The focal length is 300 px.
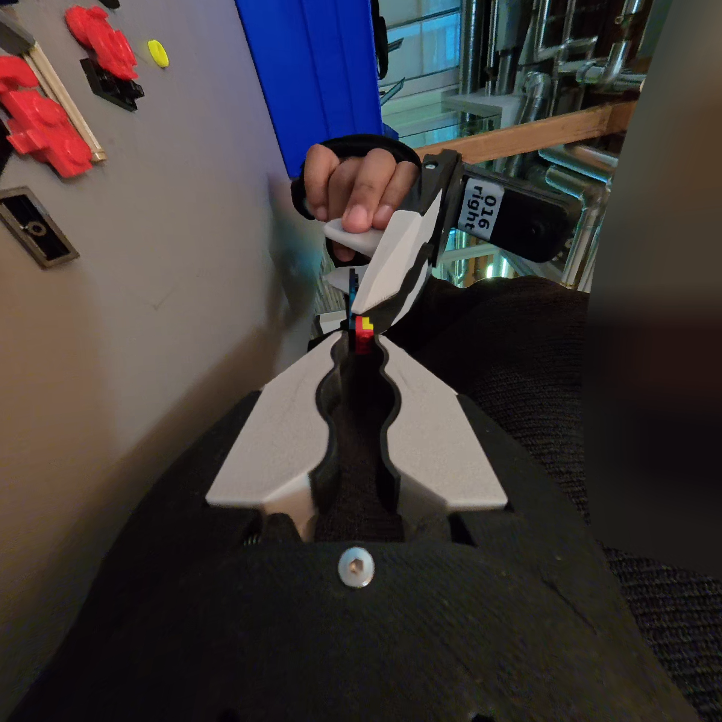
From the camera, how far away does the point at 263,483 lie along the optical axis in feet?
0.22

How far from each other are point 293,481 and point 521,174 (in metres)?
4.42

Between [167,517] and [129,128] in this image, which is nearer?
[167,517]

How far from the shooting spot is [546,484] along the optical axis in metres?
0.07

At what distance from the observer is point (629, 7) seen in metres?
1.92

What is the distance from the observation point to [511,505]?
0.06 m

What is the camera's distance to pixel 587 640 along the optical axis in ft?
0.14

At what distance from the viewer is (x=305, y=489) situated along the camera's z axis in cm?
6.7

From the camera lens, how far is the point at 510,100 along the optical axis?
3422mm

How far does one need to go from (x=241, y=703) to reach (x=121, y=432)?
74mm

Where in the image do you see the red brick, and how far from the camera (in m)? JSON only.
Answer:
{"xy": [363, 343], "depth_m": 0.136}

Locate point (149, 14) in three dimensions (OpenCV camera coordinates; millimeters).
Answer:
(-89, -146, 128)

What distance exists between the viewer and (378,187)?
0.18 m

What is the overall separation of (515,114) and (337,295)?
2.86 meters

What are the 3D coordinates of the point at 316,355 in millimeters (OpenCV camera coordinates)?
(-16, -2, 111)

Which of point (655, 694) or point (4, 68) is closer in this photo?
point (655, 694)

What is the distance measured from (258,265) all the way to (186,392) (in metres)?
0.12

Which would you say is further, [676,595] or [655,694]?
[676,595]
